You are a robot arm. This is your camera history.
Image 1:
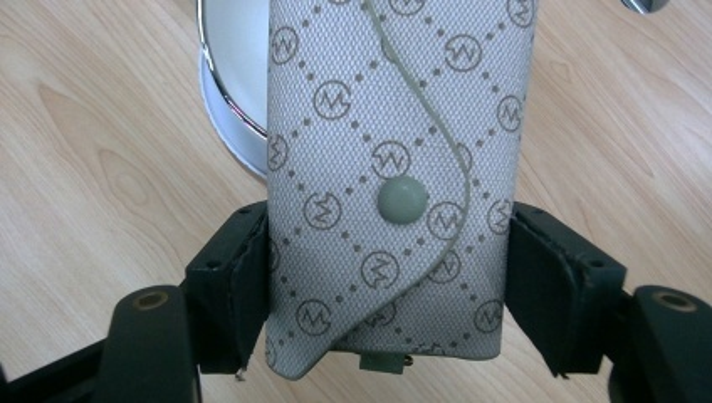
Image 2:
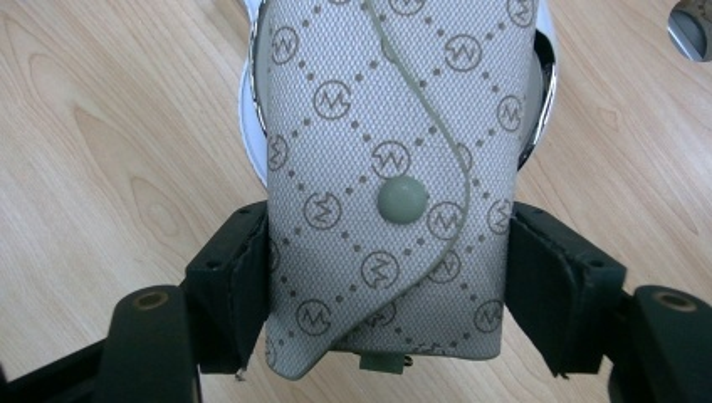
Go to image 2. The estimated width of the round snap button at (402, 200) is 1.1 cm.
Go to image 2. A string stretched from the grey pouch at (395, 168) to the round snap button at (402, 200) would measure 0.7 cm.
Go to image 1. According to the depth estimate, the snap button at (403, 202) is 7.7 cm from the camera.
